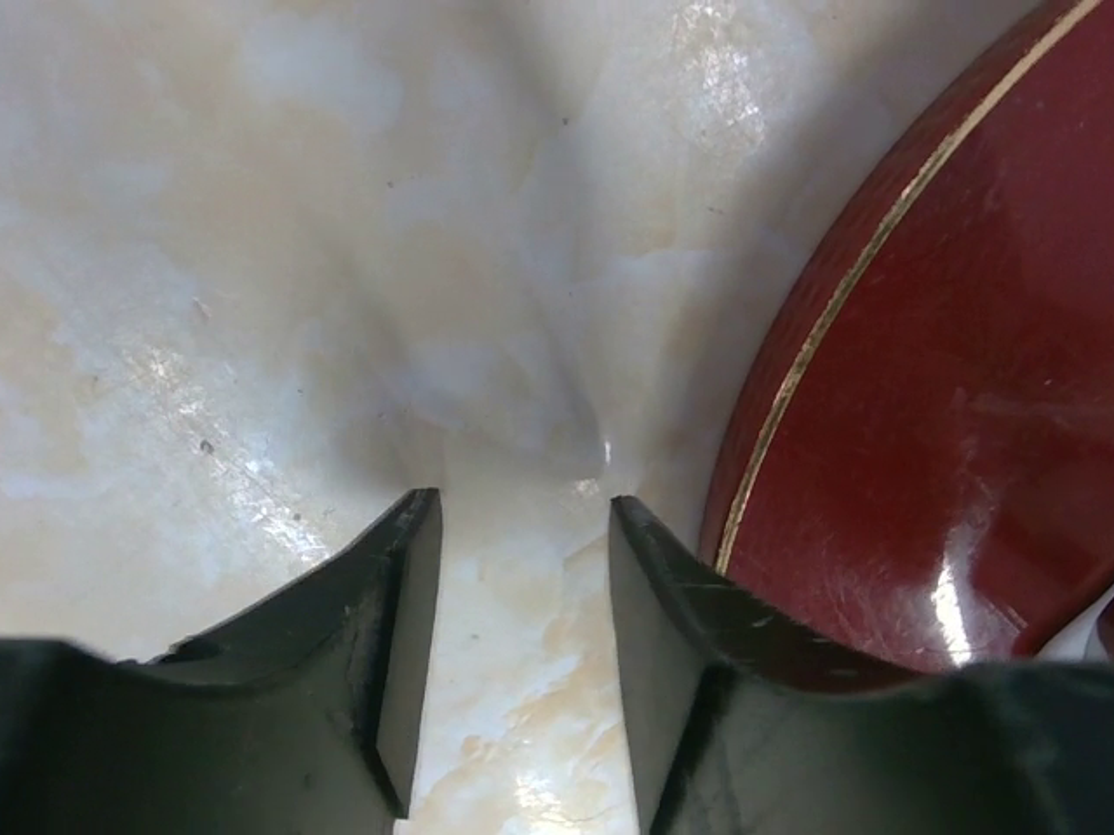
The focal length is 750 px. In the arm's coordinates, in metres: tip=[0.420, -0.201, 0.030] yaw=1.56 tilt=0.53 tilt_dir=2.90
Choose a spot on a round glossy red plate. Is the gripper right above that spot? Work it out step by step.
Round glossy red plate: at (991, 407)
Where the gripper would land: (512, 492)
Offset right in the picture ≈ 0.108 m
Offset up in the picture ≈ 0.014 m
Picture right, in the arm's axes = (cos(yaw), sin(yaw)) = (cos(1.56), sin(1.56)) = (0.011, 1.000)
Picture up, in the arm's axes = (-sin(yaw), cos(yaw)) = (-1.000, 0.011)
Move = offset right × picture right + offset up × picture up = 0.108 × (0.011, 1.000) + 0.014 × (-1.000, 0.011) = (-0.013, 0.108) m
Target = tip + move = (0.420, -0.201) + (-0.013, 0.108) = (0.407, -0.093) m
Length of the move = √((-0.013)² + 0.108²) = 0.109 m
Lined up (within 0.02 m)? 0.109 ≥ 0.02, so no
